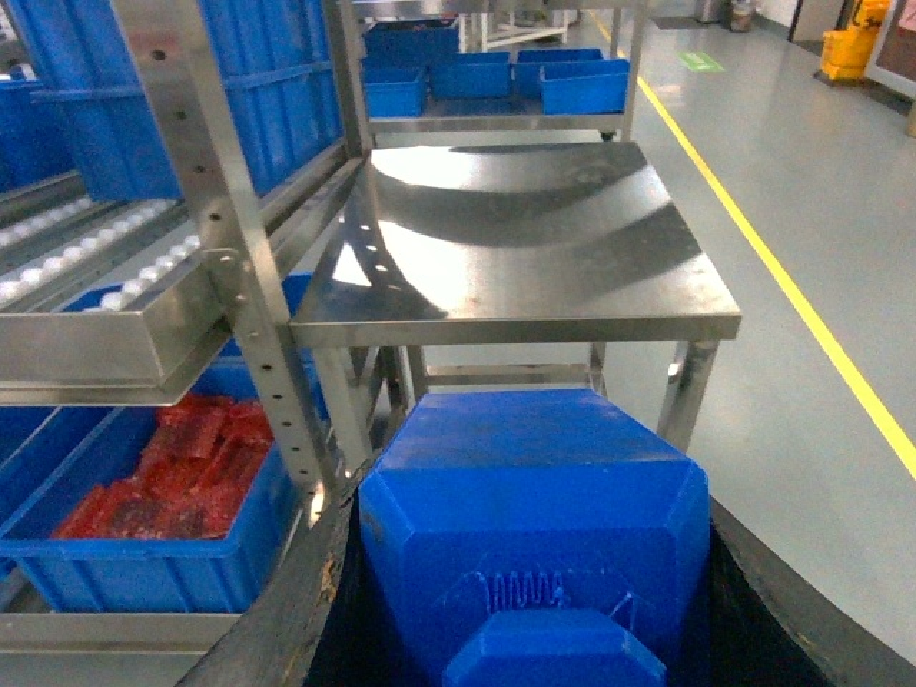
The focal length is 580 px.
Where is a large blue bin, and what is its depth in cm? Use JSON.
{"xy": [517, 500], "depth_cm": 7.1}
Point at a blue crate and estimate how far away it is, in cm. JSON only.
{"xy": [122, 576], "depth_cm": 83.9}
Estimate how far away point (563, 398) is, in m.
0.11
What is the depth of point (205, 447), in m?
1.09
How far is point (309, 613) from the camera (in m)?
0.06
